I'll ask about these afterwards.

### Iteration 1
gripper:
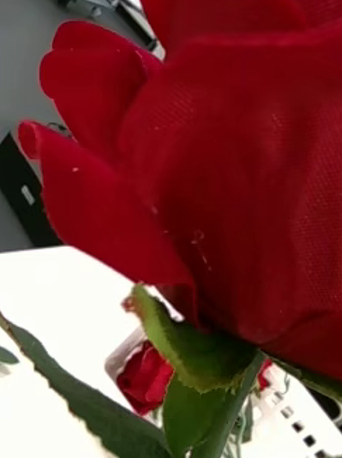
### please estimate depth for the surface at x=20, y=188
roughly 2.19 metres


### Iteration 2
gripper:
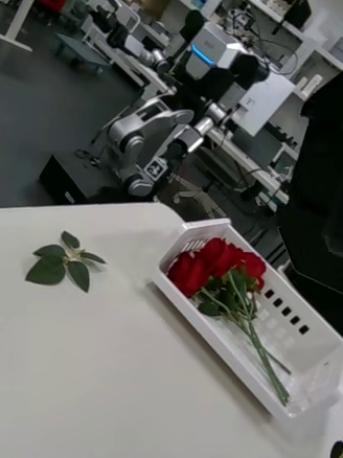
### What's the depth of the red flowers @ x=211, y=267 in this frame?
roughly 0.74 metres

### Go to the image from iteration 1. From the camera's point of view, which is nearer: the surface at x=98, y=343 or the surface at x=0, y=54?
the surface at x=98, y=343

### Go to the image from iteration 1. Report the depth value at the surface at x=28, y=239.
roughly 2.17 metres

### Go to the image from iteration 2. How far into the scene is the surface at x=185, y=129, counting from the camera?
roughly 2.10 metres

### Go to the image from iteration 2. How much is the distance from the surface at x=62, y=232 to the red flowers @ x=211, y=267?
roughly 0.27 metres

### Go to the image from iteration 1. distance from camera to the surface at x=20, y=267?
roughly 0.72 metres

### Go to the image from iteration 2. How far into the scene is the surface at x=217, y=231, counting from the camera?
roughly 0.88 metres

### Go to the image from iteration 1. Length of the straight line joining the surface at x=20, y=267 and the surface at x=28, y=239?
roughly 1.48 metres

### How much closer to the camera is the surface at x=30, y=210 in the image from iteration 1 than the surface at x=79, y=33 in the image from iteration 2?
4.23 metres

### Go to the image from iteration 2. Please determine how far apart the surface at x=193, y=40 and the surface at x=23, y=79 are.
roughly 2.05 metres

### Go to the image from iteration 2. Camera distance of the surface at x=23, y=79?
roughly 3.61 metres

